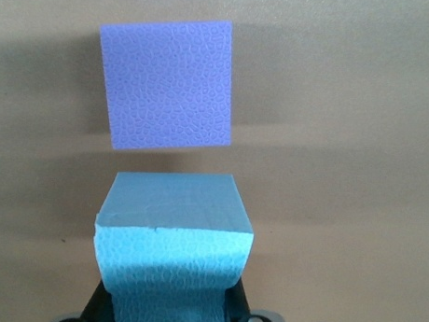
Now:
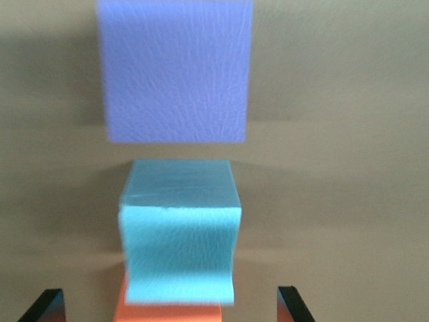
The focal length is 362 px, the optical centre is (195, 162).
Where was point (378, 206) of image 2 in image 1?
[357, 200]
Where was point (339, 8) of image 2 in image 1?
[315, 22]
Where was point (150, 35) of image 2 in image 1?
[144, 53]
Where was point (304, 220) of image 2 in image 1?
[289, 214]
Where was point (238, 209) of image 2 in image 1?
moved
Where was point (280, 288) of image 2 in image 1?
on the gripper
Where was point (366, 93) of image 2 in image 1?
[342, 97]
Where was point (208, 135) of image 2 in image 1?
[197, 140]
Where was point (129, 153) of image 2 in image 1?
[127, 155]
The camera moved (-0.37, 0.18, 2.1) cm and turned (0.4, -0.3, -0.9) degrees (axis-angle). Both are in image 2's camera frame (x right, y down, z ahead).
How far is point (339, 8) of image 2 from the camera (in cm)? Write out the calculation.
In image 1: (315, 22)
Lens distortion: small
Corrected for the turn = (315, 22) rotated by (-0.4, 0.3, 0.9) degrees = (319, 27)
Parallax in x = 319 - 339 = -20 px
Pixels from centre = 319 - 195 = 124 px
Depth = (focal length * move right - pixels from centre * move ahead) / parallax = (362 * (-0.37) - 124 * 2.1) / (-20) = (-133.94 - 260.4) / (-20) = -394.34 / (-20) = 19.7 cm
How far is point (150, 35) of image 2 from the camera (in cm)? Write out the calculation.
In image 1: (144, 53)
Lens distortion: small
Corrected for the turn = (144, 53) rotated by (-0.4, 0.3, 0.9) degrees = (148, 55)
Parallax in y = 55 - 35 = 20 px
Pixels from centre = 55 - 162 = -107 px
Depth = (focal length * move down - pixels from centre * move ahead) / parallax = (362 * 0.18 - (-107) * 2.1) / 20 = (65.16 - (-224.7)) / 20 = 289.86 / 20 = 14.5 cm
